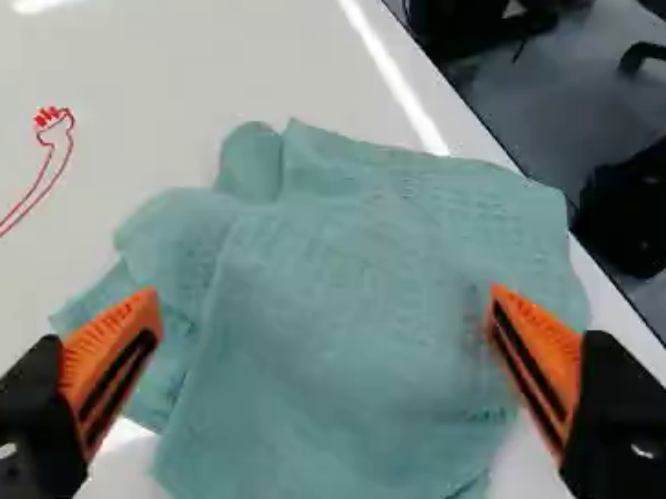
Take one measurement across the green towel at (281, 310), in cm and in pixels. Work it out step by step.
Real size ~ 19.8 cm
Edge pixels: (121, 227), (505, 427)
Size in the image = sqrt((505 - 121)**2 + (427 - 227)**2) = 433 px
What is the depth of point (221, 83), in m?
0.324
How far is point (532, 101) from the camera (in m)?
1.321
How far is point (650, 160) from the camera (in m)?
0.893
